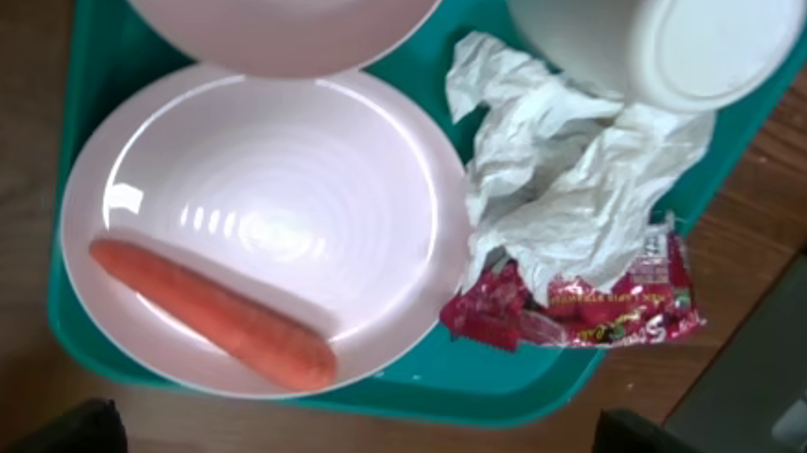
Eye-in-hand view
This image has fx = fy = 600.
how far r the fingers from the teal tray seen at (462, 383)
Use mm. Digits only.
291
I need to know whether the carrot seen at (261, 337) is less than 500 mm from the hand's fingertips. (Y/N)
Y
